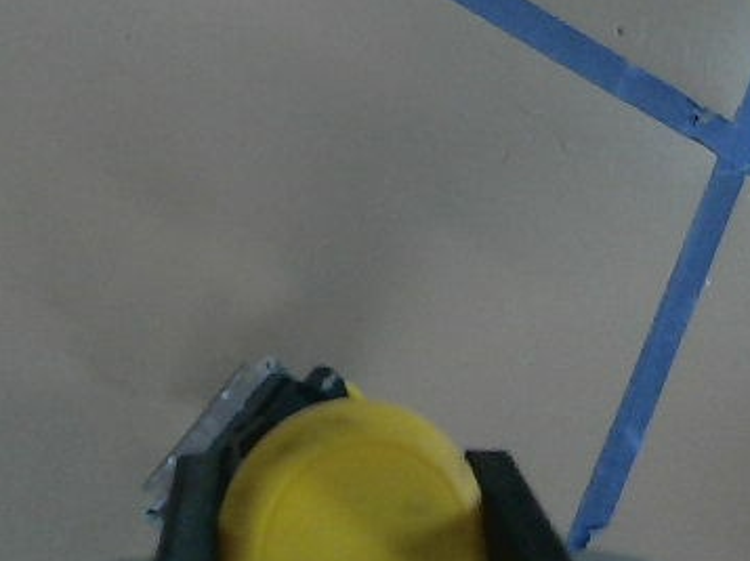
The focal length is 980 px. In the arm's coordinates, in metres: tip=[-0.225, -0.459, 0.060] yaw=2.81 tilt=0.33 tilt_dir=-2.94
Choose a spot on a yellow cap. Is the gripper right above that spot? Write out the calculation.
Yellow cap: pixel (353, 551)
Spot straight below the gripper: (343, 518)
Offset right in the picture: about -0.007 m
Offset up in the picture: about 0.003 m
Picture right, in the arm's axes = (cos(yaw), sin(yaw)) = (cos(2.81), sin(2.81)) = (-0.946, 0.326)
Picture up, in the arm's axes = (-sin(yaw), cos(yaw)) = (-0.326, -0.946)
Move = offset right * picture right + offset up * picture up = -0.007 * (-0.946, 0.326) + 0.003 * (-0.326, -0.946) = (0.006, -0.005) m
New position = tip + move = (-0.225, -0.459) + (0.006, -0.005) = (-0.219, -0.464) m
Distance to move = sqrt(0.006^2 + (-0.005)^2) = 0.008 m
Lined up (within 0.02 m)? 0.008 < 0.02, so yes
